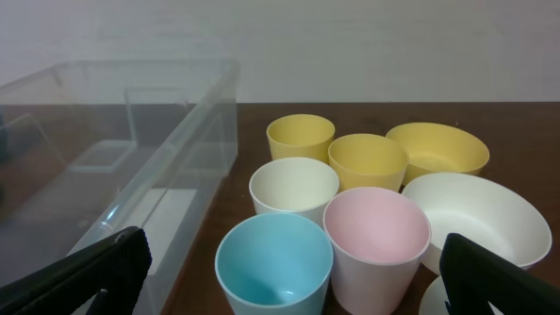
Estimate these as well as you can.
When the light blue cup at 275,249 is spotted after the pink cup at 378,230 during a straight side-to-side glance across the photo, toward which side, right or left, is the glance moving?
Left.
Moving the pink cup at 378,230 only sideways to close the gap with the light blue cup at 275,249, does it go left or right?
Left.
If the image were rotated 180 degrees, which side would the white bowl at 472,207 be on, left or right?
Left.
